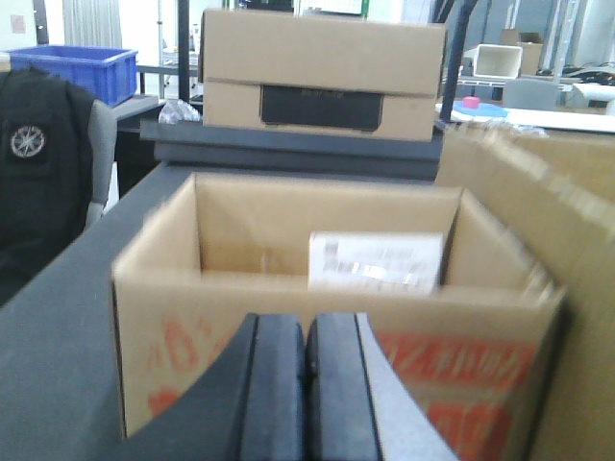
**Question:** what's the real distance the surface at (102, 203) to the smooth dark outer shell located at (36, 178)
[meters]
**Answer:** approximately 0.146 m

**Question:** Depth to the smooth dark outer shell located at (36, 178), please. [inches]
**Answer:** approximately 40.6 in

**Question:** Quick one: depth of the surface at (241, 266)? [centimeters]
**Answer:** approximately 37.4 cm

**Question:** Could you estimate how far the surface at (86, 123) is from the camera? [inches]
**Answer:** approximately 42.2 in

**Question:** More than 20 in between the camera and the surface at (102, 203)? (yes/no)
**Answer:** yes

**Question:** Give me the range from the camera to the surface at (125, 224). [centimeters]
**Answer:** approximately 64.9 cm

